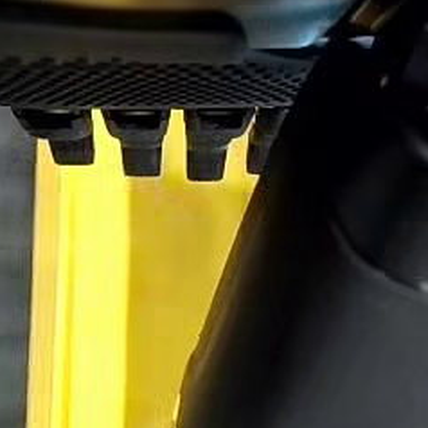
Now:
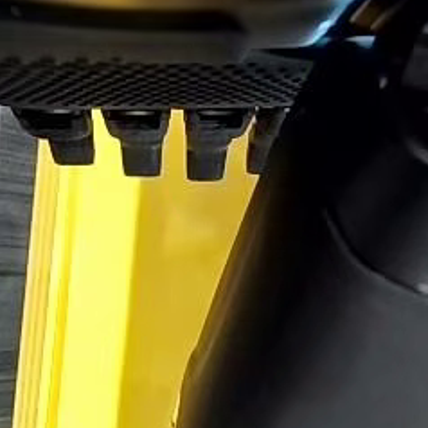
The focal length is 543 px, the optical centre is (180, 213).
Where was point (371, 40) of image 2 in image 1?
on the gripper
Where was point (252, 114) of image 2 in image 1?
on the gripper
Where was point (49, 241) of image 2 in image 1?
[46, 328]
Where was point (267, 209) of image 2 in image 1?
on the gripper
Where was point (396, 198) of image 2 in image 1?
on the gripper
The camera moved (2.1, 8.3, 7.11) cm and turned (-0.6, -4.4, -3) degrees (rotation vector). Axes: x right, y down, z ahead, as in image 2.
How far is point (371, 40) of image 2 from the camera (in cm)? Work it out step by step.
In image 1: it moves with the camera, so can't triangulate
Depth ≈ 6.9 cm
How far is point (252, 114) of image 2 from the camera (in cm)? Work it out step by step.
In image 1: it moves with the camera, so can't triangulate
Depth ≈ 13.9 cm
